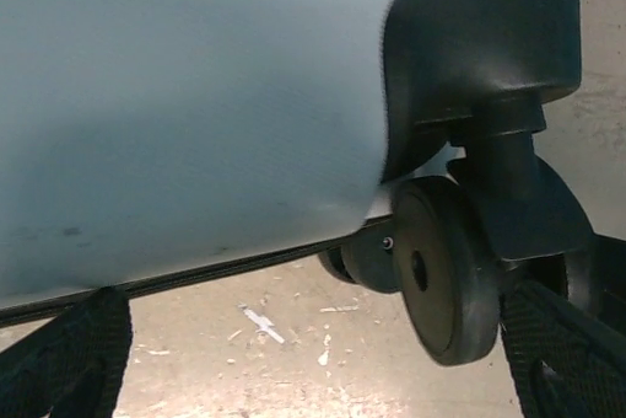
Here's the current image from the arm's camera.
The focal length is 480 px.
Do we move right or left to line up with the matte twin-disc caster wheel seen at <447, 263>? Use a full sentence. The matte twin-disc caster wheel seen at <447, 263> is positioned to the gripper's right.
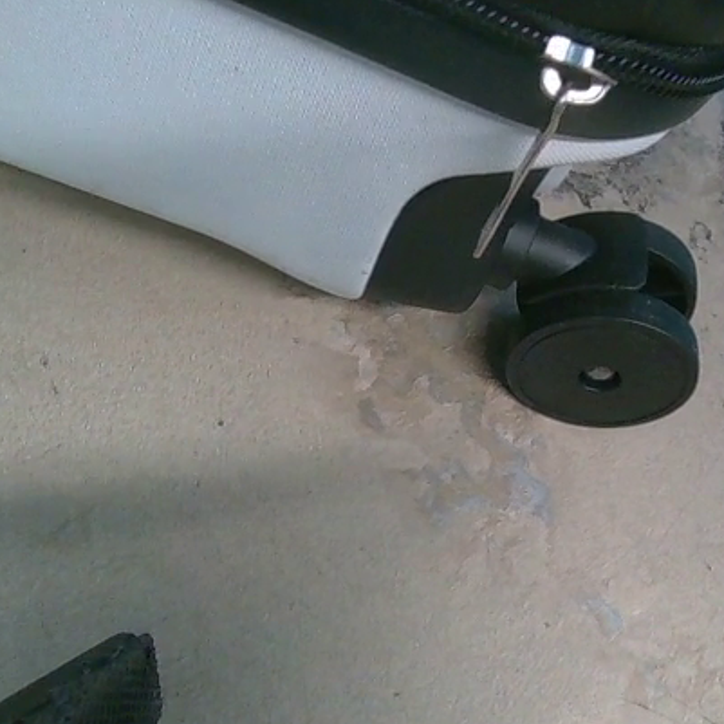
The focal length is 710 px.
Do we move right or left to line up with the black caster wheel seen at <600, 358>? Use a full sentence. The black caster wheel seen at <600, 358> is positioned to the gripper's right.
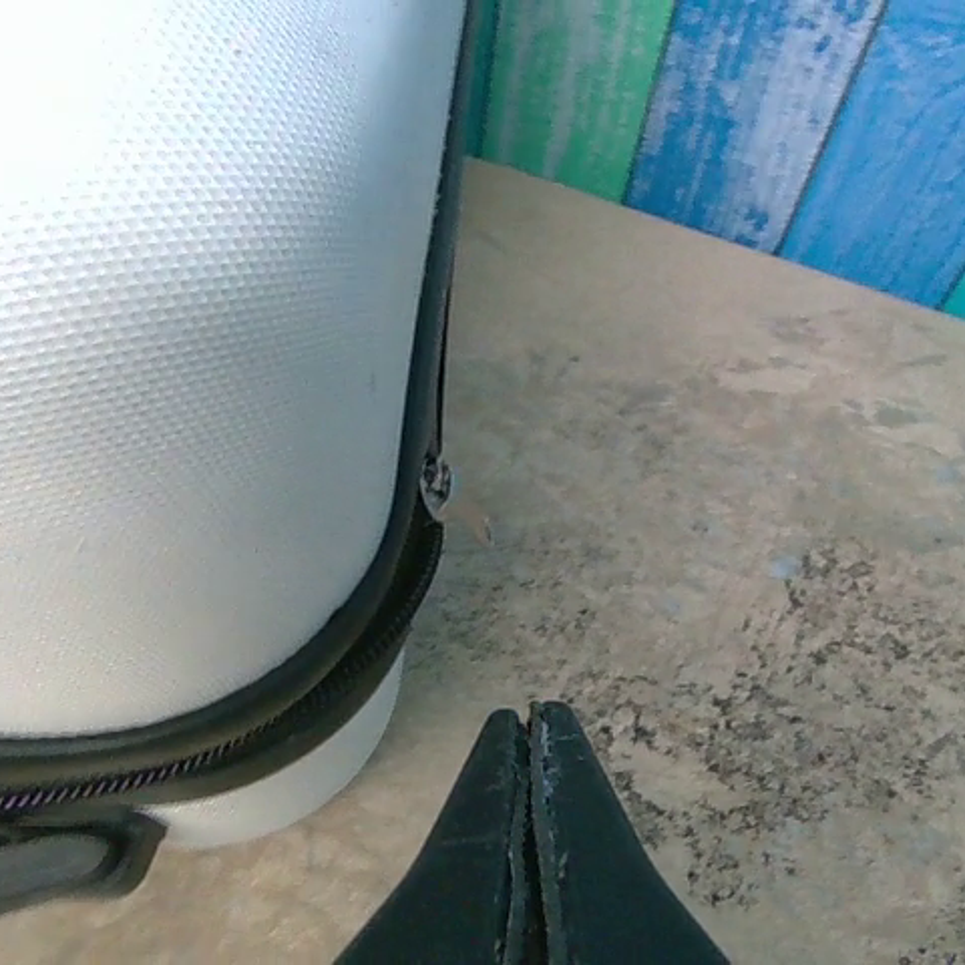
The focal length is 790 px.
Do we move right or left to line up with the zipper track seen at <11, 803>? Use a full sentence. The zipper track seen at <11, 803> is positioned to the gripper's left.
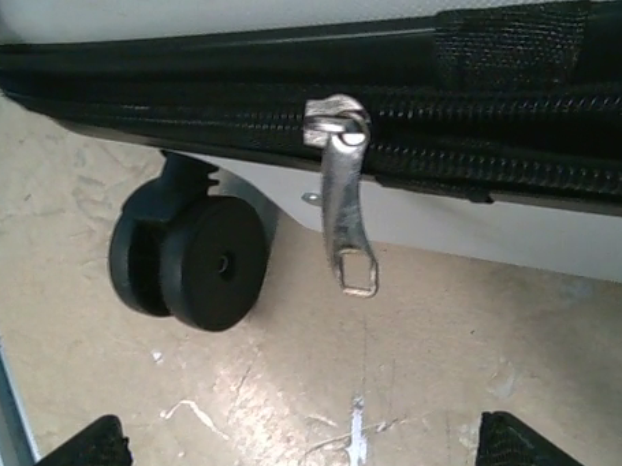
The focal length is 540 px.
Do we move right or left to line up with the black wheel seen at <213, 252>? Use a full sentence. The black wheel seen at <213, 252> is positioned to the gripper's left.
